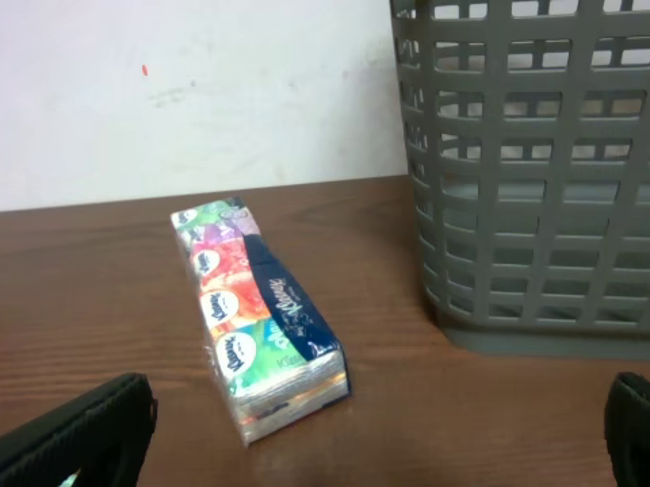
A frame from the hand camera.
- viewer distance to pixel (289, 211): 56.1 cm
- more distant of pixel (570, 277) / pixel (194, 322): Pixel (194, 322)
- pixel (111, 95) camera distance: 56.3 cm
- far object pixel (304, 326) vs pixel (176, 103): Pixel (176, 103)
